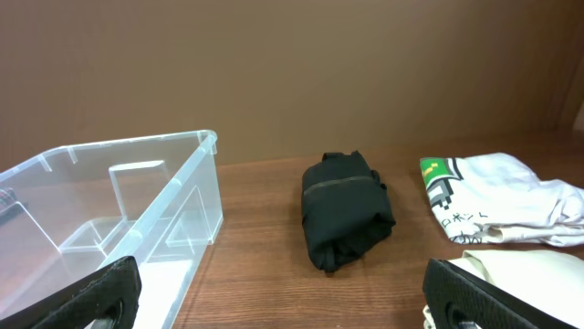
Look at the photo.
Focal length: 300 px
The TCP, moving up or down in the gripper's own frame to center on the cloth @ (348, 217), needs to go 11.6 centimeters down.
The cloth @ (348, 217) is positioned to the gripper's right.
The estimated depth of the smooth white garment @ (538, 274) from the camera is 22.5 centimeters.
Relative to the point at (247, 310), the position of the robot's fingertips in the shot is higher.
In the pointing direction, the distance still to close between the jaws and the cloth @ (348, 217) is 19.6 centimeters.
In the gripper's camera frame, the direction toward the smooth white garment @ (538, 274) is down.
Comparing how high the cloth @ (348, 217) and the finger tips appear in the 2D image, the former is higher.
